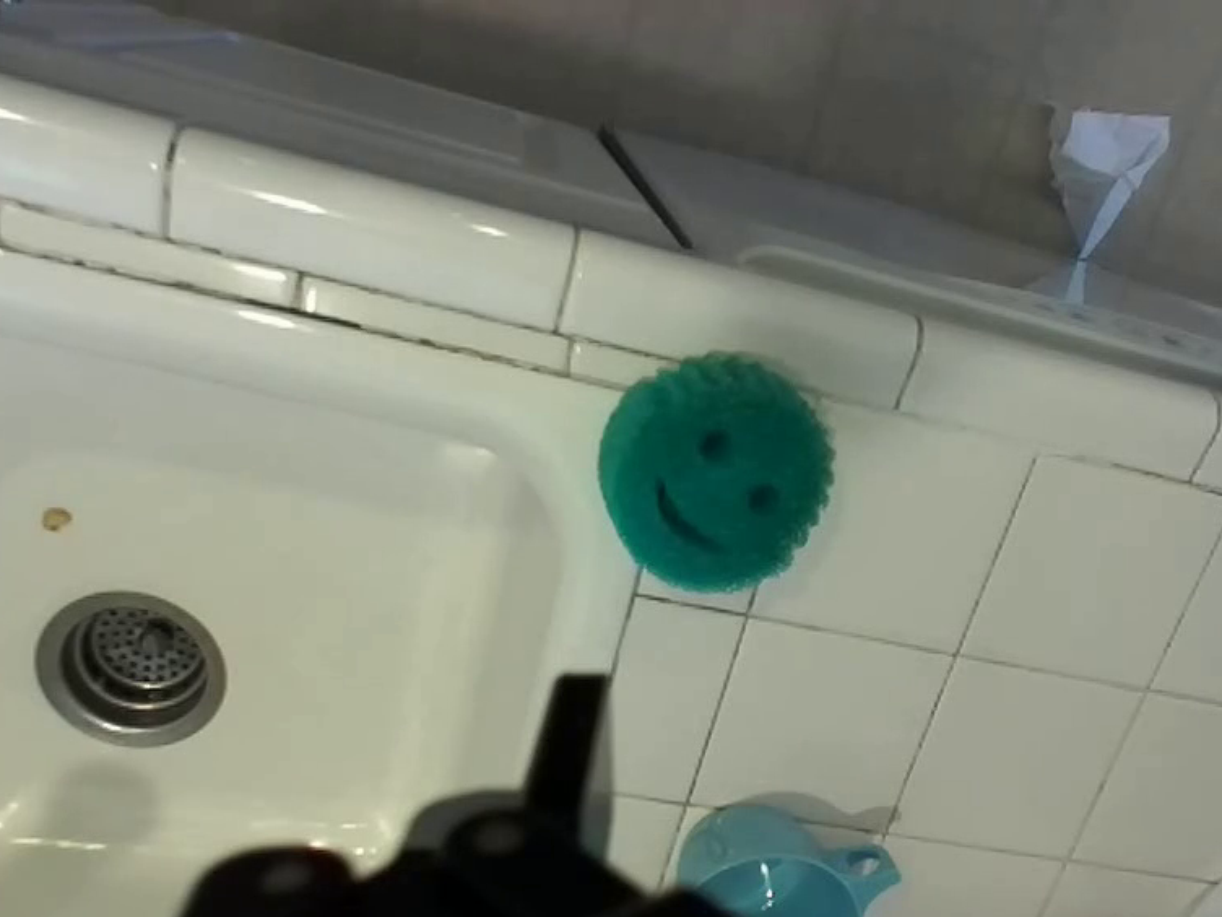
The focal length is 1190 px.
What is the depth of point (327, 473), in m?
0.712
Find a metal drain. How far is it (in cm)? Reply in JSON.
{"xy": [125, 652], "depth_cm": 75.1}
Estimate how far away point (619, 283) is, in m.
0.503
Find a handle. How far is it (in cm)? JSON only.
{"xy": [870, 872], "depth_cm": 57.9}
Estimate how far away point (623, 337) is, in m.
0.512
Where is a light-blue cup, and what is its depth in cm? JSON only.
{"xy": [797, 888], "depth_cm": 59.3}
